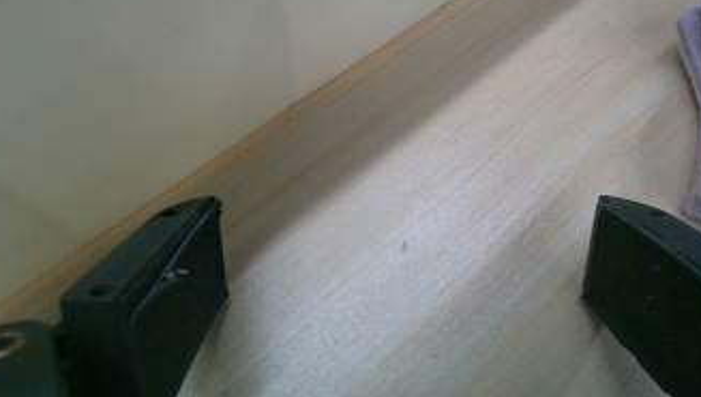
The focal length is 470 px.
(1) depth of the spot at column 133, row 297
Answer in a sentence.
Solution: It's about 6.3 centimetres away.
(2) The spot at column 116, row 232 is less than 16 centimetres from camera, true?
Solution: Yes.
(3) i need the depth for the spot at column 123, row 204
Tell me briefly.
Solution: Close to 9.6 centimetres.
